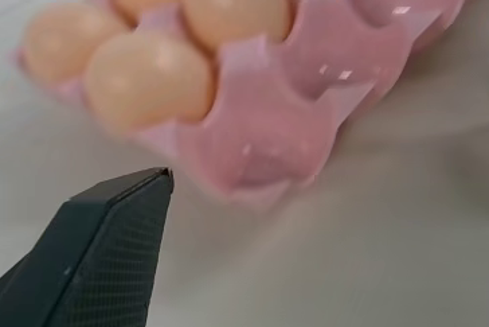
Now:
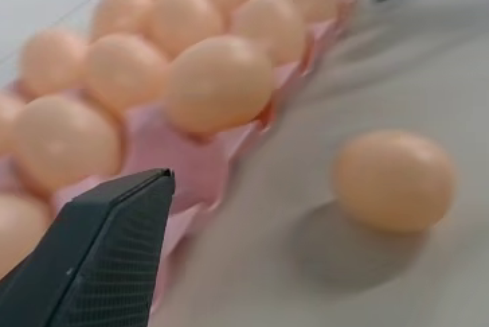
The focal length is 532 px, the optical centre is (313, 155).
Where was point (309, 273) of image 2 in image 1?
[464, 189]
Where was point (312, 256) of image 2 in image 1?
[468, 172]
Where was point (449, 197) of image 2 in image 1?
out of view
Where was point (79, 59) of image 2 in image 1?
out of view
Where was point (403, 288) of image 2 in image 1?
out of view
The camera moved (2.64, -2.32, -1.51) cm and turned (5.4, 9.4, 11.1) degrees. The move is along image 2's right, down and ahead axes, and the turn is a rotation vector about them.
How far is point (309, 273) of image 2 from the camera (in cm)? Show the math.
In image 1: (464, 189)
Lens distortion: small
With the camera's turn undone = (464, 189) rotated by (-5.4, -9.4, -11.1) degrees = (383, 217)
Disparity in x = 383 - 309 = 74 px
Pixels from centre = 383 - 313 = 70 px
Depth = (focal length * move right - pixels from centre * move ahead) / disparity = (532 * 2.64 - 70 * (-1.51)) / 74 = (1404.48 - (-105.7)) / 74 = 1510.18 / 74 = 20.4 cm
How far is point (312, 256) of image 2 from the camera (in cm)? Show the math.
In image 1: (468, 172)
Lens distortion: small
With the camera's turn undone = (468, 172) rotated by (-5.4, -9.4, -11.1) degrees = (383, 200)
Disparity in x = 383 - 312 = 71 px
Pixels from centre = 383 - 313 = 70 px
Depth = (focal length * move right - pixels from centre * move ahead) / disparity = (532 * 2.64 - 70 * (-1.51)) / 71 = (1404.48 - (-105.7)) / 71 = 1510.18 / 71 = 21.3 cm
